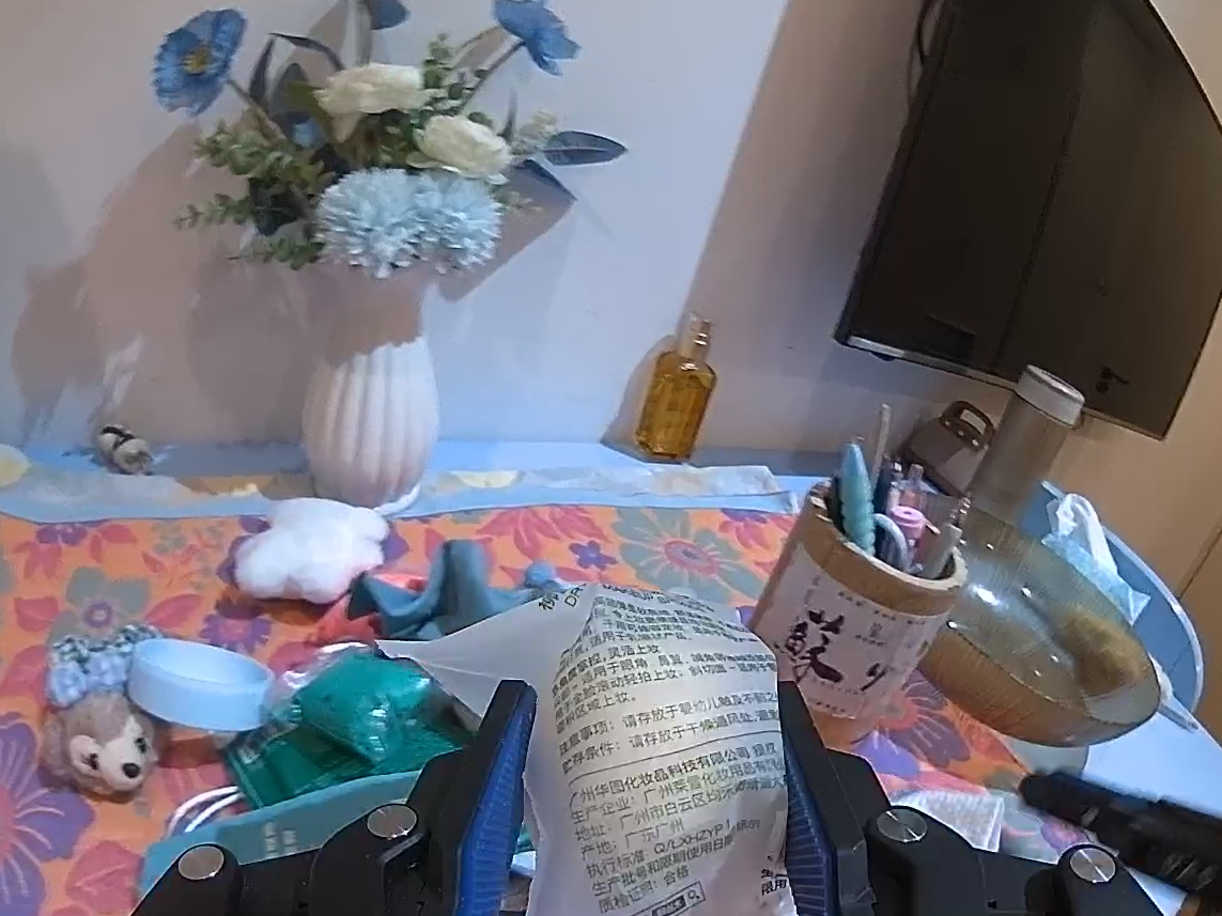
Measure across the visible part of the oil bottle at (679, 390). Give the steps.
Real size ≈ 13.2 cm
Endpoints: (657, 457), (703, 319)
Apparent size = sqrt((703 - 657)^2 + (457 - 319)^2) = 145 px
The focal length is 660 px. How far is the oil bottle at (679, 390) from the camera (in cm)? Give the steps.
Depth = focal length * real size / apparent size = 660 * 13.2 / 145 = 60.1 cm
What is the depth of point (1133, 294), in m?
0.666
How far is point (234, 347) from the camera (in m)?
0.404
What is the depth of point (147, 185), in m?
0.303
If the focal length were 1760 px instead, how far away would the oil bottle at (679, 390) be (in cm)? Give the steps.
Depth = focal length * real size / apparent size = 1760 * 13.2 / 145 = 160.2 cm
